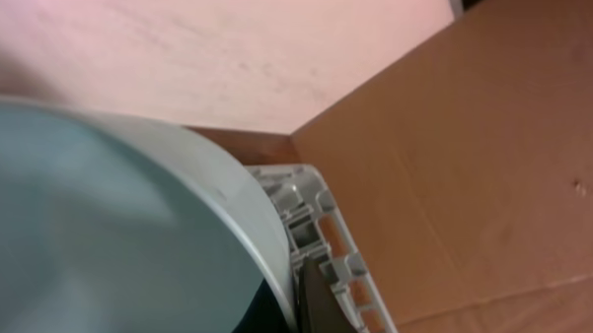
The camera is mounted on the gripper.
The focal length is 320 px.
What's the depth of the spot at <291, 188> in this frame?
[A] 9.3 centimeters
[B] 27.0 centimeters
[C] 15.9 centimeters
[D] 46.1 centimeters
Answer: [D]
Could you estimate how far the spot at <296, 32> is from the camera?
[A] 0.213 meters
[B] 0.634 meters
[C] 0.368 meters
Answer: [C]
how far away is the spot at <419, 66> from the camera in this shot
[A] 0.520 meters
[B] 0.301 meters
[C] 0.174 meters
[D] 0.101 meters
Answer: [A]
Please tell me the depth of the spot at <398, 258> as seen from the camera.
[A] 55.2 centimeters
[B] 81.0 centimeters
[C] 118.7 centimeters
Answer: [A]
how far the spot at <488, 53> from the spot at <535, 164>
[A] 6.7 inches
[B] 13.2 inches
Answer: [A]
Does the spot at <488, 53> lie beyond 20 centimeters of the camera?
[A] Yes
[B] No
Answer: [A]
